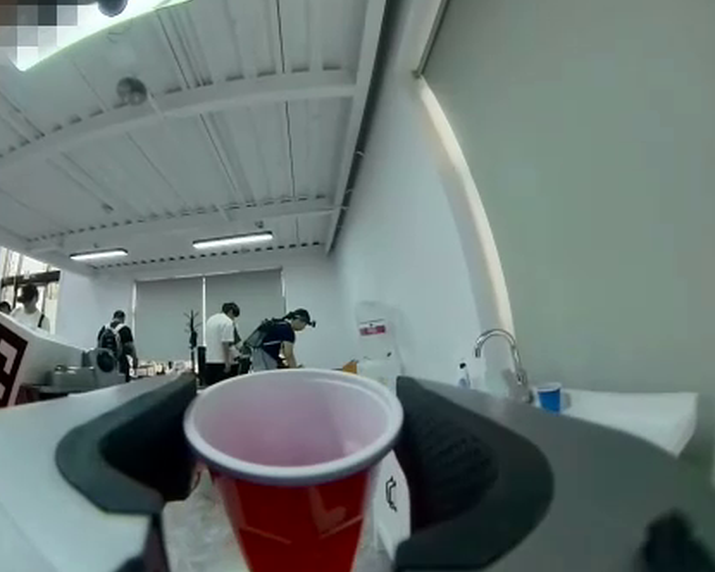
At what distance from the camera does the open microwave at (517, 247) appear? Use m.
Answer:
I don't see any open microwave in this image.
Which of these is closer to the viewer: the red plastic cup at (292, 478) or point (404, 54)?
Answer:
Weighing the red plastic cup at (292, 478) against point (404, 54) for camera distance, the nearer is the red plastic cup at (292, 478).
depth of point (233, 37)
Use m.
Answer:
The range from the camera to point (233, 37) is 1.03 m.
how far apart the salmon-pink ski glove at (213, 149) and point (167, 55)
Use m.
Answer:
I'd need a view that shows the salmon-pink ski glove, and this one doesn't.
